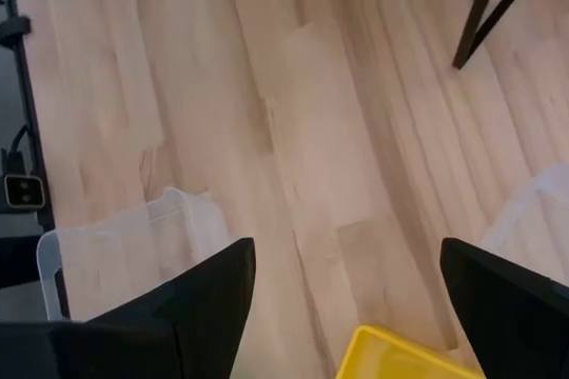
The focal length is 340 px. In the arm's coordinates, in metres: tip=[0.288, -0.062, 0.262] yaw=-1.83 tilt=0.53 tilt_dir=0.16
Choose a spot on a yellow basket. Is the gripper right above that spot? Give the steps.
Yellow basket: pixel (383, 357)
Where the gripper would land: (388, 238)
Offset right in the image ~ -0.009 m
Offset up in the image ~ -0.125 m
Image right, in the arm's axes = (cos(yaw), sin(yaw)) = (cos(-1.83), sin(-1.83)) = (-0.256, -0.967)
Image up, in the arm's axes = (-sin(yaw), cos(yaw)) = (0.967, -0.256)
Move = offset right * image right + offset up * image up = -0.009 * (-0.256, -0.967) + (-0.125) * (0.967, -0.256) = (-0.119, 0.041) m
Target = tip + move = (0.288, -0.062) + (-0.119, 0.041) = (0.169, -0.021) m
Length of the move = sqrt((-0.119)**2 + 0.041**2) = 0.126 m
Lined up (within 0.02 m)? 0.126 >= 0.02, so no
